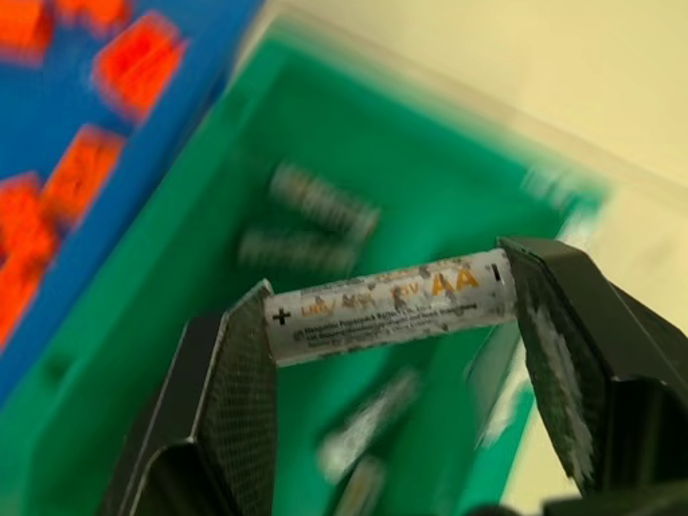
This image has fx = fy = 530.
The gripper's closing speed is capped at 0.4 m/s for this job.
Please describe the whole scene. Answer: A black gripper holds a scuffed white AA battery by its two ends. Below it is a green bin with several blurry, pale cylindrical objects inside. At the left is a blue container holding orange bricks, and a cream-coloured surface shows at the right.
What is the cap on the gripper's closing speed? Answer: The closing speed is capped at 0.4 m/s.
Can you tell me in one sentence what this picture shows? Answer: A gripper with dark fingers is holding a worn white AA battery above a green bin that has more battery-like objects in it.
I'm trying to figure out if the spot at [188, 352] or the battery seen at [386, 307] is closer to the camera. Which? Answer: The spot at [188, 352]
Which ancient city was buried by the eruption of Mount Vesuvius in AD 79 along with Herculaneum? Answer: Pompeii was buried along with Herculaneum.
